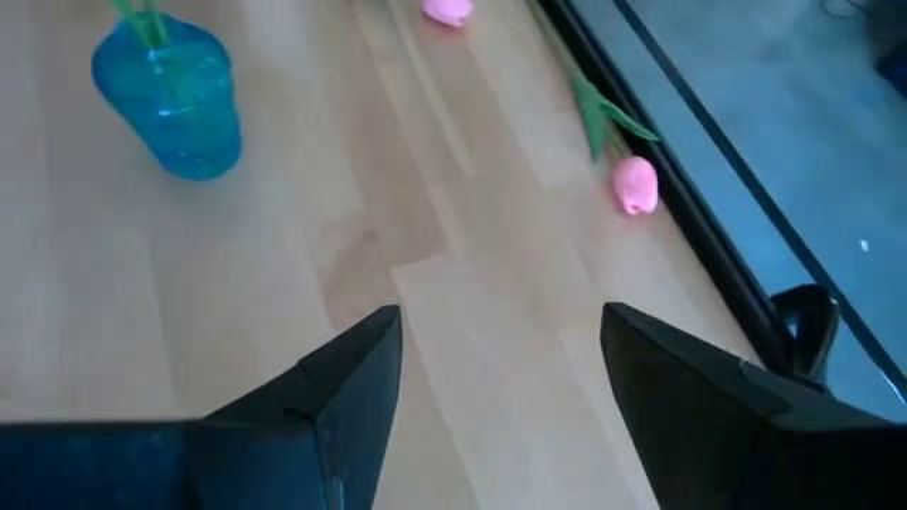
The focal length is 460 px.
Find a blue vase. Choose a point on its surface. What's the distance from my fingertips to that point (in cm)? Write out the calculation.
Where the fingertips would meet: pixel (497, 332), depth ≈ 10.9 cm
Blue vase: pixel (167, 97), depth ≈ 25.0 cm
Forward = object depth - fingertip depth = 25.0 - 10.9 = 14.1 cm
Right of the fingertips ≈ -16.6 cm
Down from the fingertips ≈ -10.4 cm
Distance = √(forward² + right² + down²) = √(14.1² + (-16.6)² + (-10.4)²) = 24.1 cm
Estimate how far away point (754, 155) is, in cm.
172.3
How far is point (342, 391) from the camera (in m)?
0.07
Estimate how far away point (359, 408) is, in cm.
7.6
